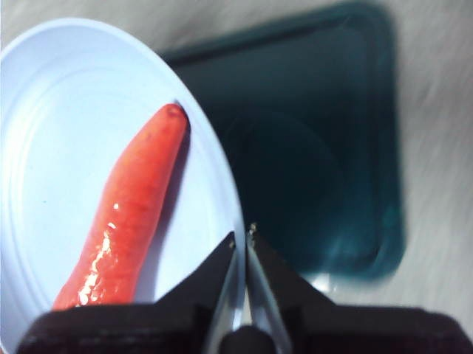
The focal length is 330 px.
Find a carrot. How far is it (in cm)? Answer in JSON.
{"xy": [104, 276], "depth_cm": 15.6}
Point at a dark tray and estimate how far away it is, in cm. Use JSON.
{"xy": [294, 92], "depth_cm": 21.2}
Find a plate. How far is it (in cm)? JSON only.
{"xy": [83, 84], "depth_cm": 17.6}
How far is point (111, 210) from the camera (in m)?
0.16
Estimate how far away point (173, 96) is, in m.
0.16
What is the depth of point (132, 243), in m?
0.16
